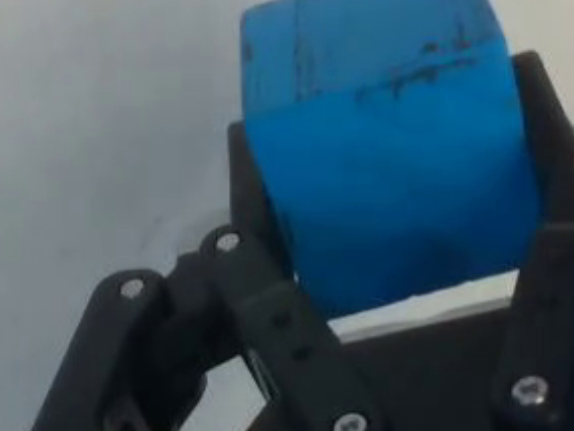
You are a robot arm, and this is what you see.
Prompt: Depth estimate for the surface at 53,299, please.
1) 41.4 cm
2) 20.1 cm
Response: 1) 41.4 cm

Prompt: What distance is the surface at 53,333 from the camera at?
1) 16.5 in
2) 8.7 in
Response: 1) 16.5 in

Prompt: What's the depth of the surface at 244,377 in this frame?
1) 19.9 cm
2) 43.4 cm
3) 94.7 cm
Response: 2) 43.4 cm

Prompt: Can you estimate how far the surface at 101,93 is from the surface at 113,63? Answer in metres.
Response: 0.011 m.

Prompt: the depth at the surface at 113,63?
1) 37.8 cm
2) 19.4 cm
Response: 1) 37.8 cm

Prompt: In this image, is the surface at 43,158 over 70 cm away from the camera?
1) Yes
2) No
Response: 2) No

